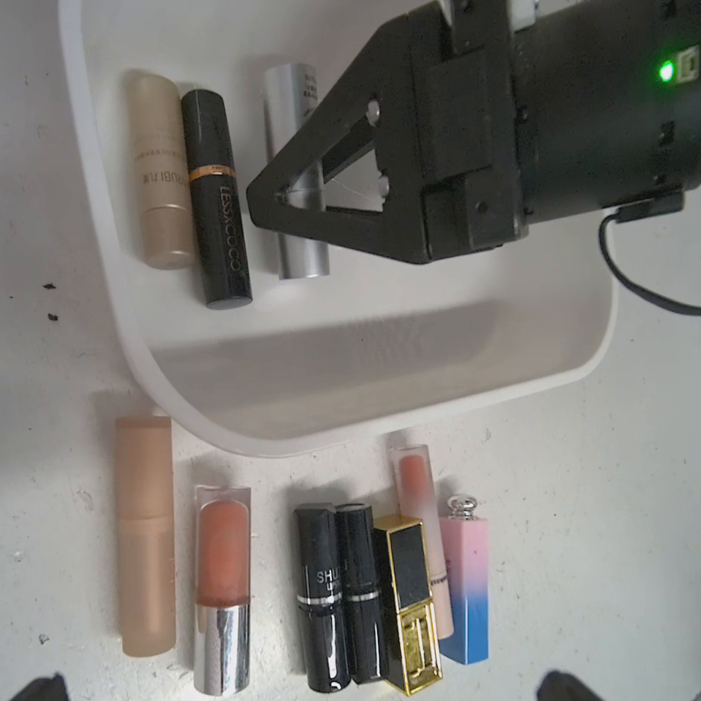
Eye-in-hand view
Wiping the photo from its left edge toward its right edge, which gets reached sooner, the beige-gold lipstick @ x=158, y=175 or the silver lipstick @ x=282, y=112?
the beige-gold lipstick

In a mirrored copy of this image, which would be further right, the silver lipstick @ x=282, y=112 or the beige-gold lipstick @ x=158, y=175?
the beige-gold lipstick

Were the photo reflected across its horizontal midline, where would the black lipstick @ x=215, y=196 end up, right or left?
left

